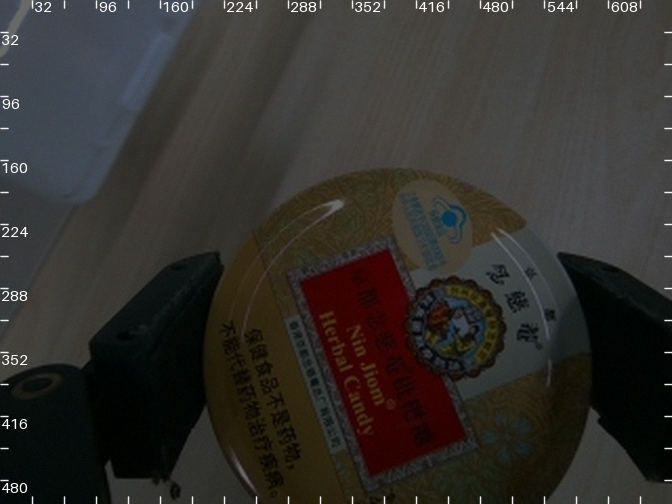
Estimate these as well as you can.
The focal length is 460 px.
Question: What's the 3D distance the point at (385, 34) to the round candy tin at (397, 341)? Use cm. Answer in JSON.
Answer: {"answer_cm": 13}

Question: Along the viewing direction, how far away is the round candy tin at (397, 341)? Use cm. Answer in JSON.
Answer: {"answer_cm": 7}

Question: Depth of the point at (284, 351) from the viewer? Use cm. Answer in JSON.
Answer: {"answer_cm": 7}

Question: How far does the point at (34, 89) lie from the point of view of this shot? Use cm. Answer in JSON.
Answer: {"answer_cm": 9}

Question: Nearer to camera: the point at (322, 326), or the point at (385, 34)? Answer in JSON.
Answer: {"answer": "point at (322, 326)"}

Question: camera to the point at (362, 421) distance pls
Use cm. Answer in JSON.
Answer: {"answer_cm": 7}

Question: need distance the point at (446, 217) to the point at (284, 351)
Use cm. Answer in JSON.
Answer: {"answer_cm": 4}

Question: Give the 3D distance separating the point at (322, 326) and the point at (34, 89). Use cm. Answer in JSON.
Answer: {"answer_cm": 8}

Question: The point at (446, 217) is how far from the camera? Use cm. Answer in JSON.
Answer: {"answer_cm": 8}

